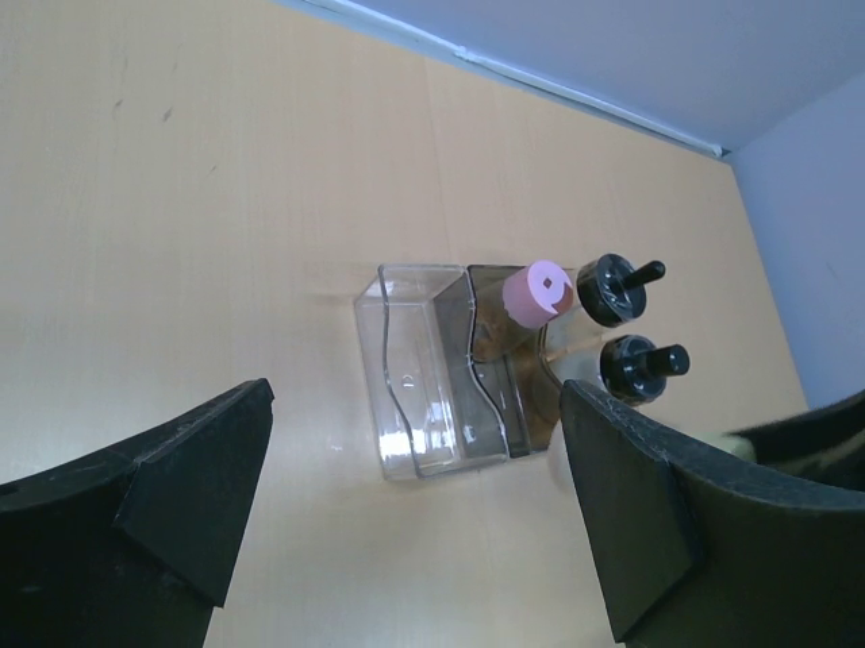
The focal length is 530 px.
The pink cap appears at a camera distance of 16 inches.
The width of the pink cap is 2 inches.
